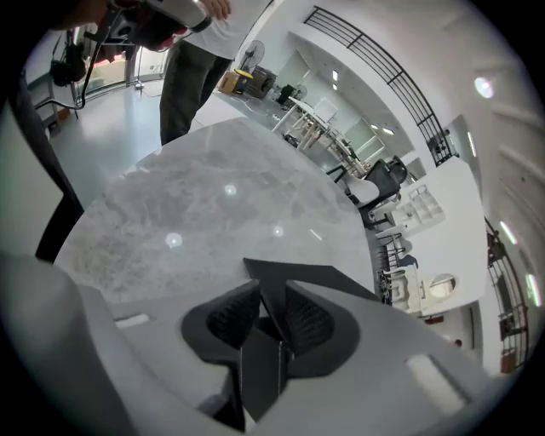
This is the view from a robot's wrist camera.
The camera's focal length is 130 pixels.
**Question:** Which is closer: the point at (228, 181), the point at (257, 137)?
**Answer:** the point at (228, 181)

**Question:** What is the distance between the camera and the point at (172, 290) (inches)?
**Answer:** 4.4 inches

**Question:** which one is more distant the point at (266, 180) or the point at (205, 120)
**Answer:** the point at (205, 120)

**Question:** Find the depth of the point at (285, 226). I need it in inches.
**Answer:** 9.8 inches

